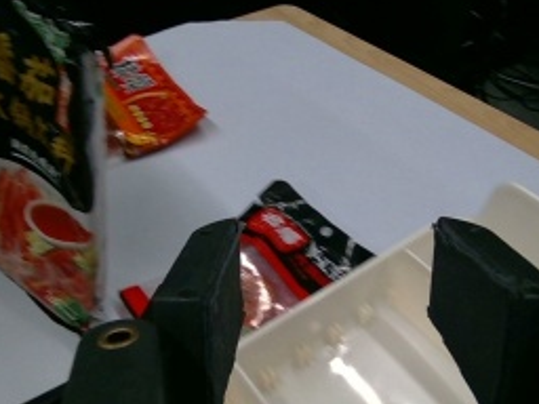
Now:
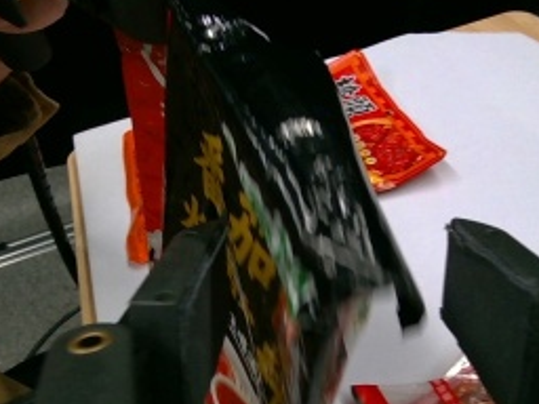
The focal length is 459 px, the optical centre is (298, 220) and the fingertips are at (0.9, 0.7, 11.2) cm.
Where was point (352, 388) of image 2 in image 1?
[120, 293]
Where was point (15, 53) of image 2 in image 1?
out of view
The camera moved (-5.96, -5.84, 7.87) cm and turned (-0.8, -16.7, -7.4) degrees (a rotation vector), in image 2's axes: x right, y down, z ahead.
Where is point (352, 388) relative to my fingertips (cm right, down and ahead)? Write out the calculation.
In image 1: (120, 293)
Lens distortion: small
Corrected for the turn = (120, 293) rotated by (0.8, 16.7, 7.4) degrees = (255, 268)
Shift in y = 268 − 388 = -120 px
Pixels from centre = 268 − 220 = 48 px
Depth = (focal length × move down − pixels from centre × move ahead) ÷ shift = (459 × (-5.84) − 48 × 7.87) ÷ (-120) = (-2680.56 − 377.76) ÷ (-120) = -3058.32 ÷ (-120) = 25.5 cm
Right of the camera = (x − centre x) × depth ÷ focal length = (352 − 298) × 25.5 ÷ 459 = 3.0 cm
Down from the camera = (y − centre y) × depth ÷ focal length = (388 − 220) × 25.5 ÷ 459 = 9.3 cm
From the fingertips = (right, down, depth) − fingertips = (3.0, 9.3, 25.5) − (0.9, 0.7, 11.2) = (2.1, 8.6, 14.3) cm
Between the fingers? no
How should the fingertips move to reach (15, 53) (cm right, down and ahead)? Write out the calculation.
In image 1: out of view, so can't triangulate
Estimated depth ≈ 21.7 cm
Right of the camera ≈ -13.5 cm
Down from the camera ≈ -8.0 cm
From the fingertips = (right, down, depth) − fingertips = (-13.5, -8.0, 21.7) − (0.9, 0.7, 11.2) = (-14.4, -8.7, 10.5) cm
Between the fingers? no
